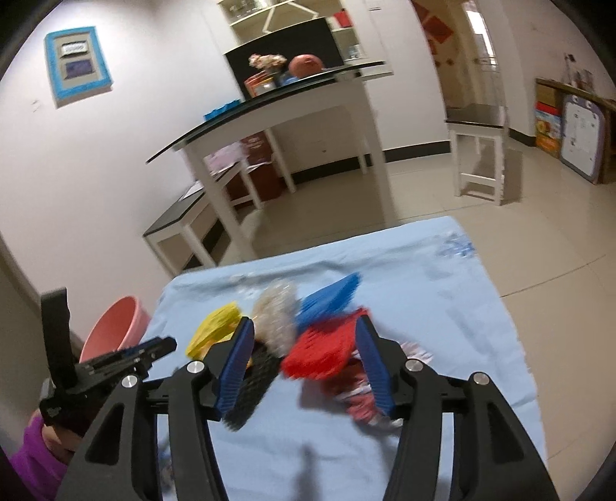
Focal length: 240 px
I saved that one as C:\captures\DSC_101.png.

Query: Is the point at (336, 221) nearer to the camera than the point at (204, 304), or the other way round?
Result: the point at (204, 304)
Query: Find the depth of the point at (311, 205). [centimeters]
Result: 156.9 cm
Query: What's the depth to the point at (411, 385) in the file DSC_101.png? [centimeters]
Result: 6.8 cm
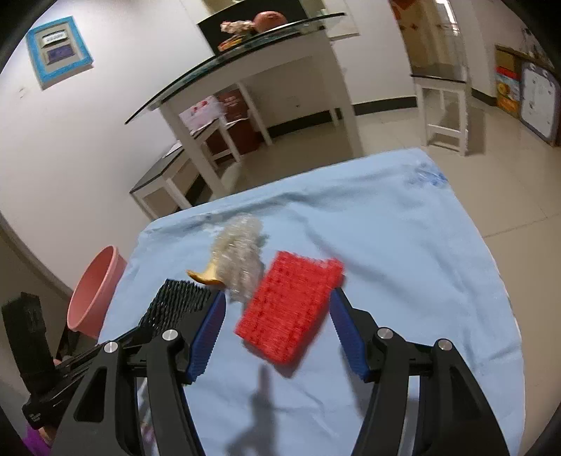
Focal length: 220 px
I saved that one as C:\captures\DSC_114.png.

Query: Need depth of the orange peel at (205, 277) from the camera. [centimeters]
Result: 21.4 cm
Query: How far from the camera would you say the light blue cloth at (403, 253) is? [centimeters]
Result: 15.9 cm
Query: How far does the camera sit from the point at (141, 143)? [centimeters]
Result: 108.2 cm
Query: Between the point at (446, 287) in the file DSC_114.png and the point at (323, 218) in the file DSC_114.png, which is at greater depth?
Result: the point at (323, 218) in the file DSC_114.png
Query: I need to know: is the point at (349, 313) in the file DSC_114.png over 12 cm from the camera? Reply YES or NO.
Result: NO
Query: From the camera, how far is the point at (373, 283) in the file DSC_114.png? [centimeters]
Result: 15.5 cm
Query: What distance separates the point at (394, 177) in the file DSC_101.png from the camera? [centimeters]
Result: 150.5 cm
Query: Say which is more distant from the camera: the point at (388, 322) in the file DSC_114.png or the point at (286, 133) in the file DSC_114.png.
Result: the point at (286, 133) in the file DSC_114.png
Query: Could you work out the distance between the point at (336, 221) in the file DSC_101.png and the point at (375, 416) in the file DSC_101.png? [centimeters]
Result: 124.1 cm
